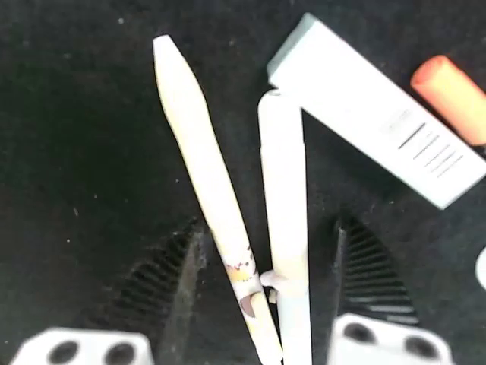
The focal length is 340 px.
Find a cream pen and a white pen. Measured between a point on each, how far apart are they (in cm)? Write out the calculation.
Cream pen: pixel (203, 171), depth ≈ 10.3 cm
White pen: pixel (282, 175), depth ≈ 10.1 cm
Offset in the image plane ≈ 2.3 cm
Depth offset = 10.3 - 10.1 = 0.2 cm
Straight-line distance = sqrt(offset in the image plane^2 + depth offset^2) = sqrt(2.3^2 + 0.2^2) = 2.3 cm
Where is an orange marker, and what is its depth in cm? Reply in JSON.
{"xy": [448, 94], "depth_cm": 8.8}
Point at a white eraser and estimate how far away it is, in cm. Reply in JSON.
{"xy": [380, 114], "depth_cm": 9.1}
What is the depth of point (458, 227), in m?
0.114
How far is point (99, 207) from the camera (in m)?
0.120
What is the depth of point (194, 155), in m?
0.100
